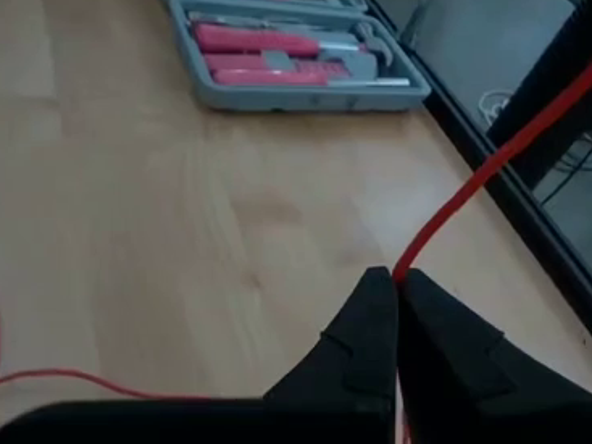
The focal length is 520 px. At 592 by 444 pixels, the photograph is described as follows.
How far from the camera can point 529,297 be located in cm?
35.2

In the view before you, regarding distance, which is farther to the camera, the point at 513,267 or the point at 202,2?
the point at 202,2

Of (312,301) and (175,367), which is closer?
(175,367)

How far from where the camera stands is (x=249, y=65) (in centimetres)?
39.8

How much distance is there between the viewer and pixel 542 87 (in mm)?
870

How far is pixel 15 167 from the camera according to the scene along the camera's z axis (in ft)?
0.99

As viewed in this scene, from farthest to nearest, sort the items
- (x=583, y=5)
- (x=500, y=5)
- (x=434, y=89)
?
1. (x=500, y=5)
2. (x=583, y=5)
3. (x=434, y=89)

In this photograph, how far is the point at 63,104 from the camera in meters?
0.34

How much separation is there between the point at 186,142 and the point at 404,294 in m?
0.29

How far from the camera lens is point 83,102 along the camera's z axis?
1.148 feet

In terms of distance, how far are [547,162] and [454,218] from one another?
0.66m

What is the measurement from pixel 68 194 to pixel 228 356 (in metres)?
0.13

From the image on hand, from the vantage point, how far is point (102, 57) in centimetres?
38.4

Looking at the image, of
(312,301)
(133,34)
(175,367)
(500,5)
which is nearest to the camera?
(175,367)

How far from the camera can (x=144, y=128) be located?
0.35 metres

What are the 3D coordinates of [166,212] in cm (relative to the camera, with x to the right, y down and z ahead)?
(-7.4, -0.6, 31.3)

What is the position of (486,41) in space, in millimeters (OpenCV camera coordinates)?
(962, -912, 2526)

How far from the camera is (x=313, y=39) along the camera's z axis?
1.468 ft

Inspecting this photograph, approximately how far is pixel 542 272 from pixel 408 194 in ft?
0.37

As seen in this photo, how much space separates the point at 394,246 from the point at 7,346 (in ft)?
0.73

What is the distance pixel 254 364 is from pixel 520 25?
308.5cm

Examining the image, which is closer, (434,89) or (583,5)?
(434,89)

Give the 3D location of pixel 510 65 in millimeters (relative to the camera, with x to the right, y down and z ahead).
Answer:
(1047, -762, 2434)
